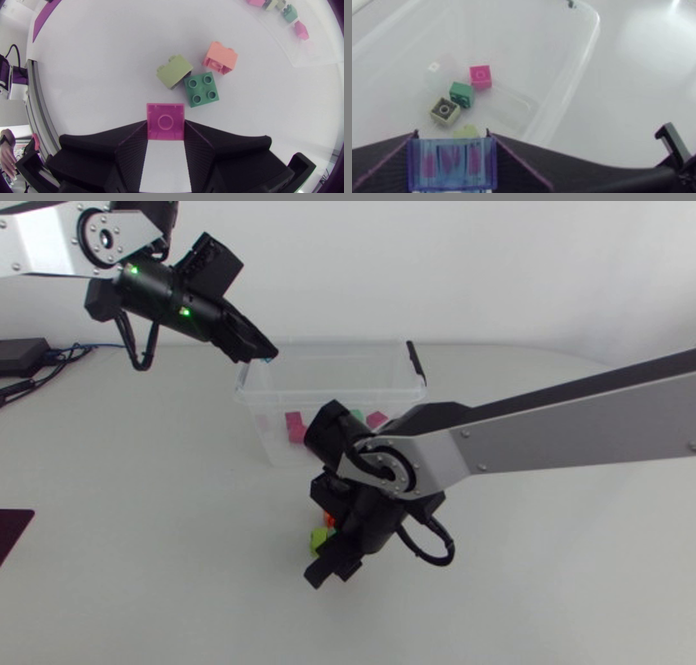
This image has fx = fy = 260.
distance the teal brick seen at (462,92) to the dark olive brick seen at (441,111)	39mm
the translucent blue plastic brick seen at (454,168) depth from viewpoint	88mm
nearest pick (the teal brick seen at (462,92), the point at (615,113))	The teal brick seen at (462,92)
the pink brick seen at (481,76) camera depth	385mm
